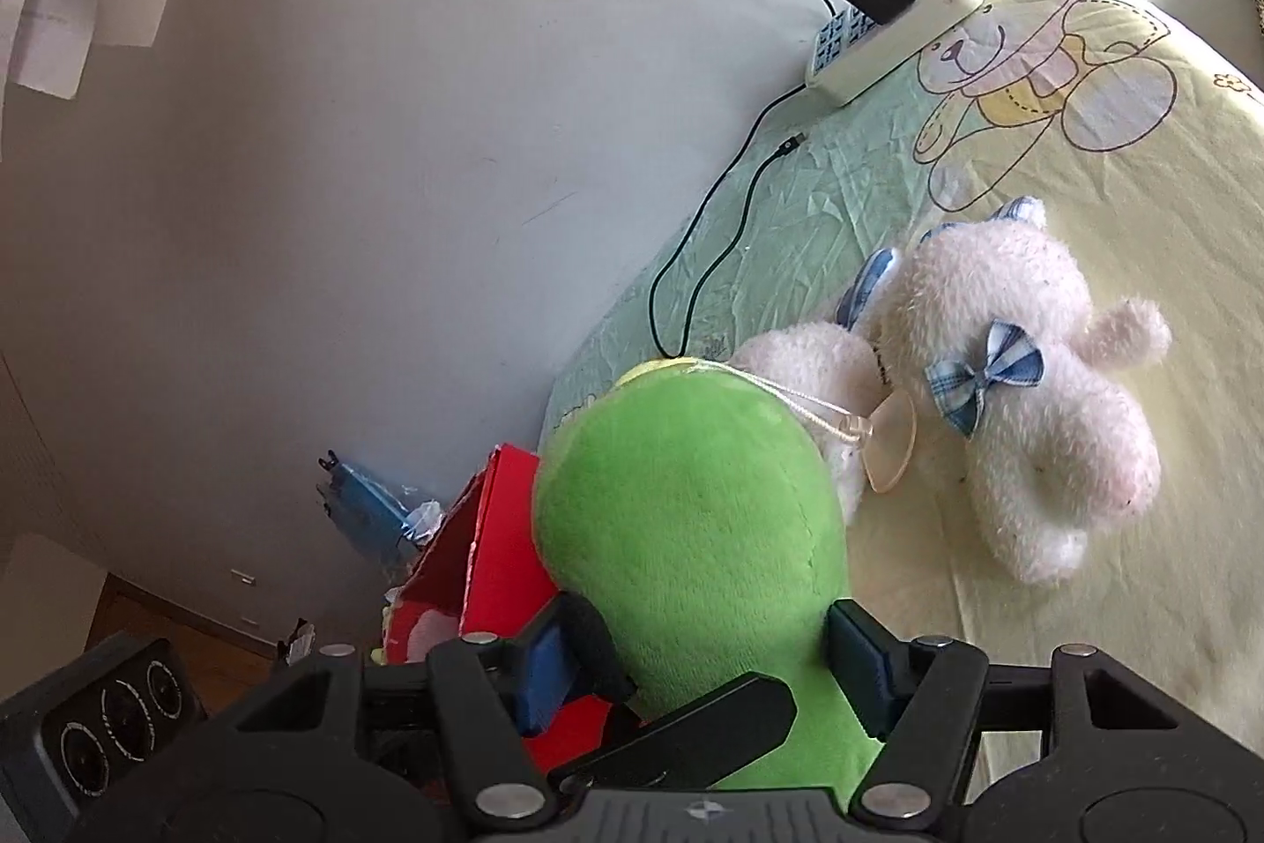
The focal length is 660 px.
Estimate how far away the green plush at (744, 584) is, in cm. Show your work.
Real span ≈ 5.2 cm
Opposite edges: (622, 660), (842, 524)
Apparent span = √((842 − 622)² + (660 − 524)²) = 259 px
Depth = focal length × real span ÷ apparent span = 660 × 5.2 ÷ 259 = 13.3 cm
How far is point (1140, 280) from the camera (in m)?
0.20
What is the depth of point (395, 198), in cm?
66.0
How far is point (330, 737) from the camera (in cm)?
6.0
